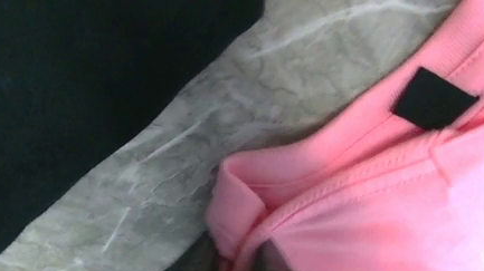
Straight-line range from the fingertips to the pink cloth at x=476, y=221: 9 centimeters.
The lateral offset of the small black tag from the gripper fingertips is 6 centimeters right.
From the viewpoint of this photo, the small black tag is 13 centimeters away.
